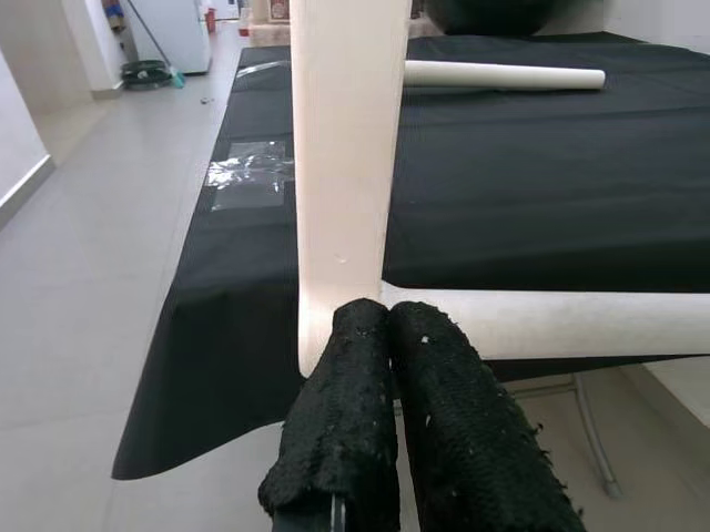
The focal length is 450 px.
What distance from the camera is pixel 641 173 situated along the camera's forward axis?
1.342 feet

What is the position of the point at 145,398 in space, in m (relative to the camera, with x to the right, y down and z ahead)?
(-0.141, 0.088, 0.303)

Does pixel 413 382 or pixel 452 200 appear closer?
pixel 413 382

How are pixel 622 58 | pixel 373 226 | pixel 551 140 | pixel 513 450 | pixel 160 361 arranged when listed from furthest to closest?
pixel 622 58 → pixel 551 140 → pixel 160 361 → pixel 373 226 → pixel 513 450

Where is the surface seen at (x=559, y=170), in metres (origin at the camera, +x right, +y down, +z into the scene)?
(0.183, -0.088, 0.412)

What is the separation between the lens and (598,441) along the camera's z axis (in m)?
0.86

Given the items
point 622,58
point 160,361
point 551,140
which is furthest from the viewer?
point 622,58

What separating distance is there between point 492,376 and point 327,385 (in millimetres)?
26

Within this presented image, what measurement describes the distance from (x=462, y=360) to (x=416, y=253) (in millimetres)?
240

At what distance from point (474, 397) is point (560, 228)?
0.992ft

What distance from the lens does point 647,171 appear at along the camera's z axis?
414 millimetres

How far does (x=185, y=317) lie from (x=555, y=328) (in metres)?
0.22

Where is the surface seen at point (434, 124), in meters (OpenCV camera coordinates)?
(0.086, -0.159, 0.509)

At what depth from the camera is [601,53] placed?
84.7 centimetres

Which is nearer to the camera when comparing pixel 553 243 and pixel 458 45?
pixel 553 243

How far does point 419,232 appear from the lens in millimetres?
330

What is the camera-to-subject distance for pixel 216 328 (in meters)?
0.29

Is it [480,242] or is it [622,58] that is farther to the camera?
[622,58]

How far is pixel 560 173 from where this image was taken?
0.41 meters

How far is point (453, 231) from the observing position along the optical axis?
13.03 inches

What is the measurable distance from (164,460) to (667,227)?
0.40 metres

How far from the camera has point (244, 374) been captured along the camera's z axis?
12.19 inches

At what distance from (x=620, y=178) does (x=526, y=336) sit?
254 mm
